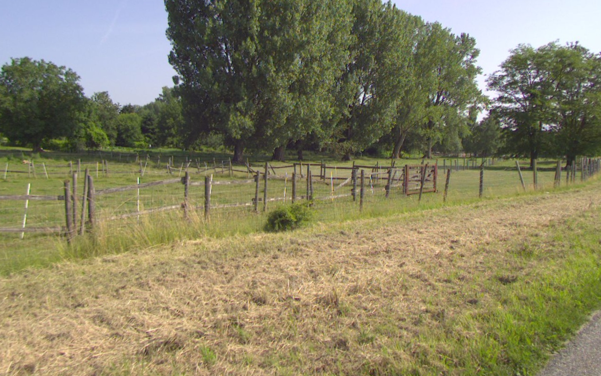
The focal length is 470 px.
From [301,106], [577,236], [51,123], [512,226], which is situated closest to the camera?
[577,236]

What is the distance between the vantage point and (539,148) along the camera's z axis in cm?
7043

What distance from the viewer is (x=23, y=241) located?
33.2ft

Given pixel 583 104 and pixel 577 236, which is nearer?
pixel 577 236

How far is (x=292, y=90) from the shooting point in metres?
69.1

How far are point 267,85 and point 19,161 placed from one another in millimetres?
31466

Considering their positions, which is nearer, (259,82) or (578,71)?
(259,82)

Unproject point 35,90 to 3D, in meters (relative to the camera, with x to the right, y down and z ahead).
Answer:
(-42.99, -15.07, 70.65)

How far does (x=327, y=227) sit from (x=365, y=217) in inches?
109

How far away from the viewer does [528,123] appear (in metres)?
67.3

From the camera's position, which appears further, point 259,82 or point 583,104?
point 583,104

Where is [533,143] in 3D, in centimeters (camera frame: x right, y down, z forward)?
(3518, -666, 7503)

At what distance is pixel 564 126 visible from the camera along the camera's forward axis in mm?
69657

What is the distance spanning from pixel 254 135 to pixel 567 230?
2474 inches

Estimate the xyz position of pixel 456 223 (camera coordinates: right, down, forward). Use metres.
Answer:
(3.54, 0.76, 11.30)

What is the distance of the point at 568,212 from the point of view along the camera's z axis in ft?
39.3

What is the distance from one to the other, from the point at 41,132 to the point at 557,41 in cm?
8090

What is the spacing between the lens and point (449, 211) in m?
14.7

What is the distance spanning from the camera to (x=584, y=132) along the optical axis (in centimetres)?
6891

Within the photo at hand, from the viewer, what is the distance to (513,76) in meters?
74.4

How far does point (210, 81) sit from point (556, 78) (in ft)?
163

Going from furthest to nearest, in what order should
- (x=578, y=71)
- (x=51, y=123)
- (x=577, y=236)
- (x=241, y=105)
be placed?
(x=51, y=123)
(x=578, y=71)
(x=241, y=105)
(x=577, y=236)

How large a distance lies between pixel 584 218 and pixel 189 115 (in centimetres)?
5838
